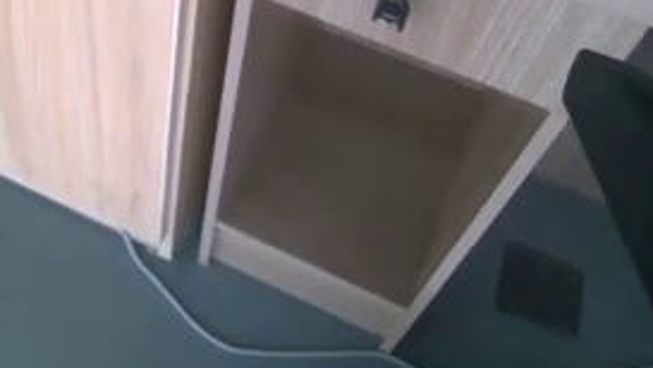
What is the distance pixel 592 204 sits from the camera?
1306 millimetres

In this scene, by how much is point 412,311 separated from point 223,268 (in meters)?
0.28

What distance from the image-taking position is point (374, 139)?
1144mm

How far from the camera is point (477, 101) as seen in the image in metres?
1.22

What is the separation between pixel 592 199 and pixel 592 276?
13.1 centimetres

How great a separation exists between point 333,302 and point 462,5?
57.6 centimetres

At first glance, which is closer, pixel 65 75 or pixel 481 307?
pixel 65 75

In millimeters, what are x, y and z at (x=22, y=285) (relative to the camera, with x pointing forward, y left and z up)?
(1054, 422, -144)

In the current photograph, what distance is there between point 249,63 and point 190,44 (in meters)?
0.09

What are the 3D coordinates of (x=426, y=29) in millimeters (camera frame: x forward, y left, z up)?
(610, -74, 117)

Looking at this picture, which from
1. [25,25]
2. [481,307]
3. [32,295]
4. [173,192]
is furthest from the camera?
[481,307]

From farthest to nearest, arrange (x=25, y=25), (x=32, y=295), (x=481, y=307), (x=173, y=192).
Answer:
(x=481, y=307) > (x=32, y=295) > (x=173, y=192) > (x=25, y=25)

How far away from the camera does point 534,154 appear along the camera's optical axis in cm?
70.9

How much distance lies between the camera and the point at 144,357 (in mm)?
1043

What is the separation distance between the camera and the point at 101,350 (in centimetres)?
103.4

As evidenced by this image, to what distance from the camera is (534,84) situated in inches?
24.60

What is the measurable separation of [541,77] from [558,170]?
682mm

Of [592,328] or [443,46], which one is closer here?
[443,46]

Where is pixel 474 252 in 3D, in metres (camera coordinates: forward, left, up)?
(1.217, -0.208, -0.097)

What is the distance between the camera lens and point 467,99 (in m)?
1.22

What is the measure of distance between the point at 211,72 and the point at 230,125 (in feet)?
0.20

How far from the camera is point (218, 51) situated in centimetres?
77.9

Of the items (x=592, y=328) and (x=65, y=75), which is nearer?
(x=65, y=75)
